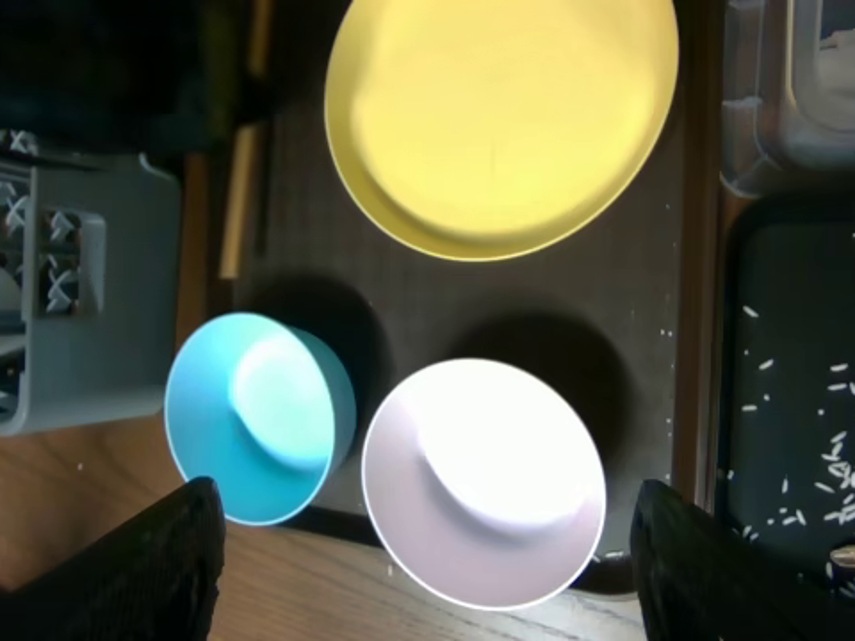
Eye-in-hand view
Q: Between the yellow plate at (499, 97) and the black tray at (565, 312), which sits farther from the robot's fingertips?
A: yellow plate
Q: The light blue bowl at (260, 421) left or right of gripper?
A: left
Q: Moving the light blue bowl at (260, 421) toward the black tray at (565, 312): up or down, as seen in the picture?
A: up
